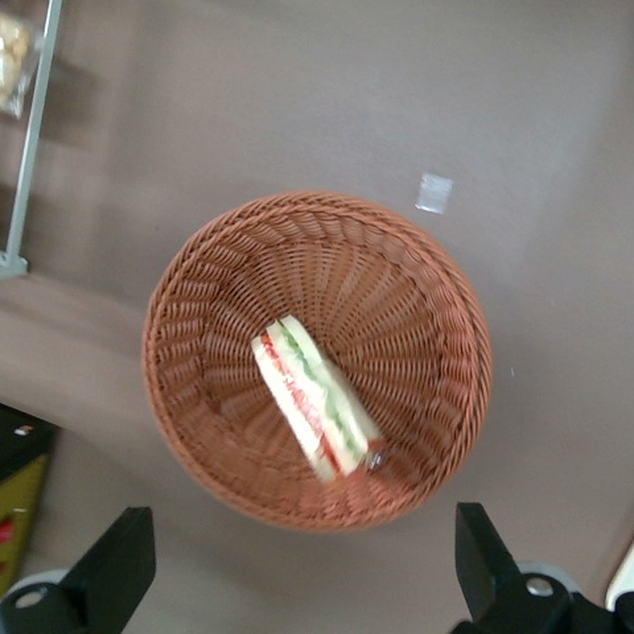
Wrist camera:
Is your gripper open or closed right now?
My gripper is open, with its two black fingers wide apart.

In the direction the fingers point, how far is the sandwich near [313, 398] ahead of the jaws? Roughly is fine. Answer in a sentence.
Looking down the gripper's axis, the fingertips are behind the sandwich near [313, 398] by 23 cm.

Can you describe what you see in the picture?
A round brown wicker basket holding a wrapped sandwich sits on a greyish surface, with black gripper fingers at the bottom corners and parts of other objects along the edges.

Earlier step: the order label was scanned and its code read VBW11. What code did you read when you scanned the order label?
The order label's code was VBW11.

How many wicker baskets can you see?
There is one wicker basket.

